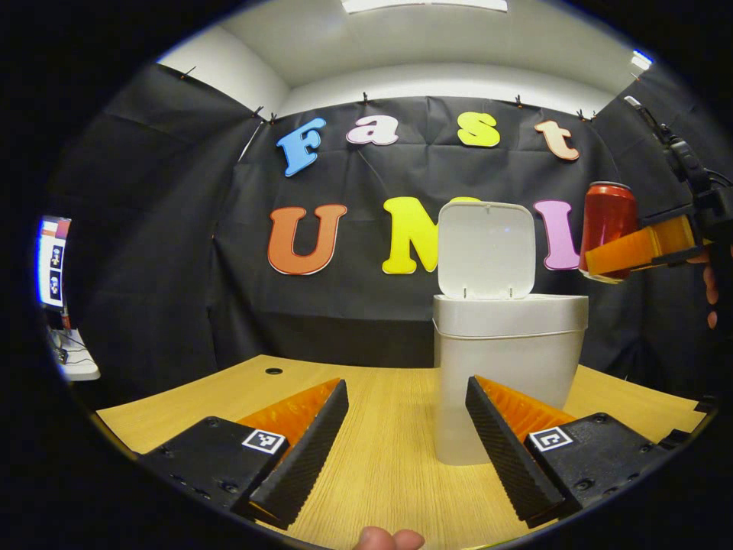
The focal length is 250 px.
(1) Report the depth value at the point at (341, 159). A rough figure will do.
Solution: Approximately 87 cm.
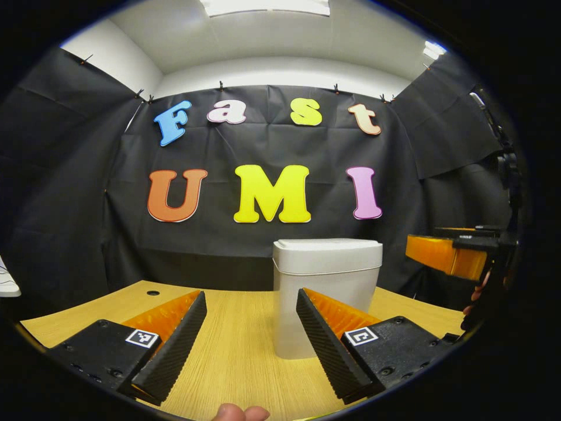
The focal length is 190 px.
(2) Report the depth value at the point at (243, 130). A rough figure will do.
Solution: Approximately 87 cm.
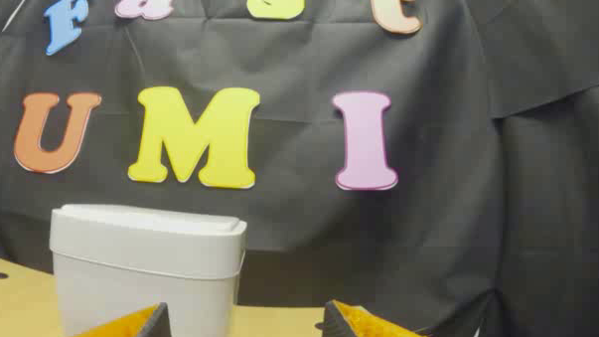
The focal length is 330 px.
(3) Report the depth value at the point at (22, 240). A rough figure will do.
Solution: Approximately 69 cm.
